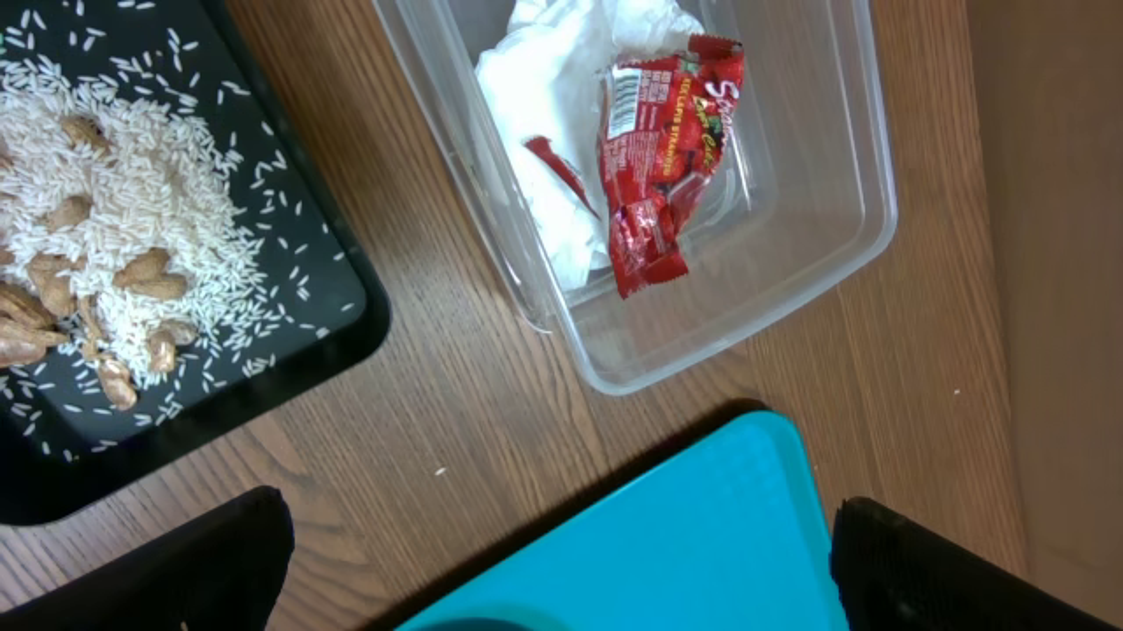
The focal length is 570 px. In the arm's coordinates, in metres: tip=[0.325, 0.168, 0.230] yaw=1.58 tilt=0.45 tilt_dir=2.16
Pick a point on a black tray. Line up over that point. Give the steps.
Black tray: at (107, 447)
Going straight down, the gripper lands at: (400, 291)
Gap right in the image ≈ -0.142 m
Gap up in the image ≈ -0.070 m
Image right, in the arm's axes = (cos(yaw), sin(yaw)) = (cos(1.58), sin(1.58)) = (-0.009, 1.000)
Image up, in the arm's axes = (-sin(yaw), cos(yaw)) = (-1.000, -0.009)
Move = gap right * image right + gap up * image up = -0.142 * (-0.009, 1.000) + (-0.070) * (-1.000, -0.009) = (0.071, -0.141) m
Target = tip + move = (0.325, 0.168) + (0.071, -0.141) = (0.396, 0.027) m
Length of the move = sqrt(0.071^2 + (-0.141)^2) = 0.158 m
Already lined up (within 0.02 m)? 0.158 >= 0.02, so no
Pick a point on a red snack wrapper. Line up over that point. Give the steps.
Red snack wrapper: at (672, 95)
Going straight down, the gripper lands at: (400, 291)
Gap right in the image ≈ 0.121 m
Gap up in the image ≈ 0.099 m
Image right, in the arm's axes = (cos(yaw), sin(yaw)) = (cos(1.58), sin(1.58)) = (-0.009, 1.000)
Image up, in the arm's axes = (-sin(yaw), cos(yaw)) = (-1.000, -0.009)
Move = gap right * image right + gap up * image up = 0.121 * (-0.009, 1.000) + 0.099 * (-1.000, -0.009) = (-0.100, 0.120) m
Target = tip + move = (0.325, 0.168) + (-0.100, 0.120) = (0.225, 0.288) m
Length of the move = sqrt((-0.100)^2 + 0.120^2) = 0.156 m
Already lined up (within 0.02 m)? 0.156 >= 0.02, so no
